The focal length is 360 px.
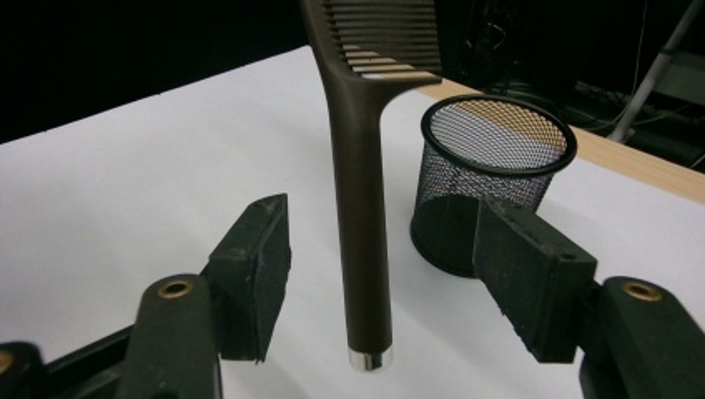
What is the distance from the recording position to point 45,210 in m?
0.304

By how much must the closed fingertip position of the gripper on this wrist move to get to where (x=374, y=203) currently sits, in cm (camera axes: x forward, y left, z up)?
(2.3, 0.0, 0.5)

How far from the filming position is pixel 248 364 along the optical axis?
0.690ft

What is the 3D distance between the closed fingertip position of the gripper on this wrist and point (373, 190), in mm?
24

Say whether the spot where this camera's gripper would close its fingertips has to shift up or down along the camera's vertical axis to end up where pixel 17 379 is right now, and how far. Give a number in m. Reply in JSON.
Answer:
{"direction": "down", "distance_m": 0.019}

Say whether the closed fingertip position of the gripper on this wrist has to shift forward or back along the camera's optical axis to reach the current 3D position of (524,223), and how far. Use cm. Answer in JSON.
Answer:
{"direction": "back", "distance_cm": 3.0}

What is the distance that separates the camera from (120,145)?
37.4 cm

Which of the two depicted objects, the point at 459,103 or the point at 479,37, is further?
the point at 479,37

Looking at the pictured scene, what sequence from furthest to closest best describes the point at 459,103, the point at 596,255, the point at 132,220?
1. the point at 132,220
2. the point at 596,255
3. the point at 459,103

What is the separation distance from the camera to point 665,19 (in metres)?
1.395

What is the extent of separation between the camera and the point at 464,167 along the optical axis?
194 mm

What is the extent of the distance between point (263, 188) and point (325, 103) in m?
0.163

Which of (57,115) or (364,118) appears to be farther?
(57,115)

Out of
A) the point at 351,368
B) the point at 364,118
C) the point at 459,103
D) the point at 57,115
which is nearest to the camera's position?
the point at 364,118

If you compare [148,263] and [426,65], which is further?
[148,263]

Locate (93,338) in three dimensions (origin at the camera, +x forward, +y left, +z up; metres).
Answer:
(0.223, 0.160, -0.087)

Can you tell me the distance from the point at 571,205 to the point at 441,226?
5.85 inches

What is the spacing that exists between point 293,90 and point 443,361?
369mm

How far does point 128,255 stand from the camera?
0.271m

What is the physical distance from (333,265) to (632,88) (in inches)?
76.08

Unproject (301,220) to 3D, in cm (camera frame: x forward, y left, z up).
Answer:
(29.6, 4.1, -1.8)

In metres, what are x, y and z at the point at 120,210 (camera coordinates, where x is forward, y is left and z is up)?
(0.305, 0.196, -0.010)

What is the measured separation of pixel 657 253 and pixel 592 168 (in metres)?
0.104

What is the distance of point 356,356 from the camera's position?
0.144 meters

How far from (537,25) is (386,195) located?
1728 mm

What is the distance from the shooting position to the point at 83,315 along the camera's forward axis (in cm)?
23.4

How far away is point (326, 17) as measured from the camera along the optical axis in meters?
0.127
